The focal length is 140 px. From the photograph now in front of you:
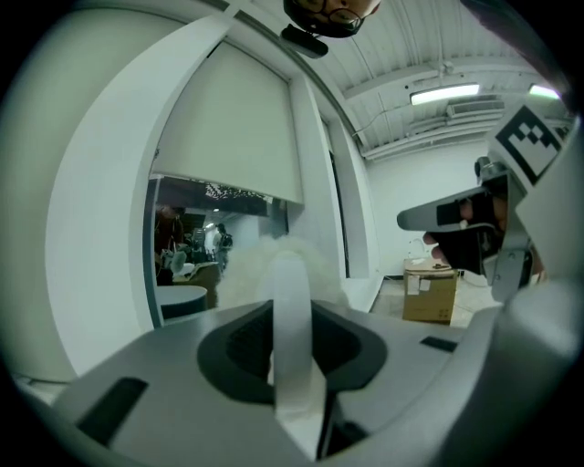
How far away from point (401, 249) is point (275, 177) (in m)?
2.63

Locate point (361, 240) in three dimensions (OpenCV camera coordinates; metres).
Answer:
(0.755, 0.105, 1.411)

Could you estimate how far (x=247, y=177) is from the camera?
1.960ft

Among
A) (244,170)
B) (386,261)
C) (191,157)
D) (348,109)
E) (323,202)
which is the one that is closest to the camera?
(191,157)

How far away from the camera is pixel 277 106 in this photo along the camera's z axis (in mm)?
862

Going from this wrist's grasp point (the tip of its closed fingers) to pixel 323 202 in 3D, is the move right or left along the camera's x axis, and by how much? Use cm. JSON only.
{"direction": "right", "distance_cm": 17.9}

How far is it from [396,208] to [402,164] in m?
0.94

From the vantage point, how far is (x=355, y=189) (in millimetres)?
1483

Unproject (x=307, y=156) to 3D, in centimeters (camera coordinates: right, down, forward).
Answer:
(10.2, -52.0, 89.3)

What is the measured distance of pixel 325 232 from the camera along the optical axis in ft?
2.64

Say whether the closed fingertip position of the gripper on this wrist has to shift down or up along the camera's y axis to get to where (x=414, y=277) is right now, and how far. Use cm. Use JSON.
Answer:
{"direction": "down", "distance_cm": 35.5}

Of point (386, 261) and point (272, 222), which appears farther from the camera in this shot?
point (386, 261)

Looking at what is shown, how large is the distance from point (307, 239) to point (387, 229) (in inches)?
89.39

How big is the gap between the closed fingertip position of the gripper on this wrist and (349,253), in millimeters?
1529

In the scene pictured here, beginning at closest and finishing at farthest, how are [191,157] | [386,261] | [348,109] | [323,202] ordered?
[191,157] < [323,202] < [348,109] < [386,261]

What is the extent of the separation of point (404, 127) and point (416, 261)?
2.62 metres

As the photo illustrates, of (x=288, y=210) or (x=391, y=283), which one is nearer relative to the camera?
(x=288, y=210)

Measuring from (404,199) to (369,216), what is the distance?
1280mm

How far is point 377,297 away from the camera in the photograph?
1669mm

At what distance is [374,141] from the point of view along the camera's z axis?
2.43 meters

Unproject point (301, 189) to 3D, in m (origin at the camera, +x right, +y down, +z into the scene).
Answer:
(0.061, -0.279, 0.903)

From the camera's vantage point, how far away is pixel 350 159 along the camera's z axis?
5.006 ft

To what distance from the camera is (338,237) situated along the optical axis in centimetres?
76.9

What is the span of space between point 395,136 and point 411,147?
42.6 centimetres

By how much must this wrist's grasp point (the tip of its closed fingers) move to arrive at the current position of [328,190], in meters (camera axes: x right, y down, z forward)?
(0.206, -0.298, 0.689)

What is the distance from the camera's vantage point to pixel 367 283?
4.108 ft

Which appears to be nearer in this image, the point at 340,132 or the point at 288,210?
the point at 288,210
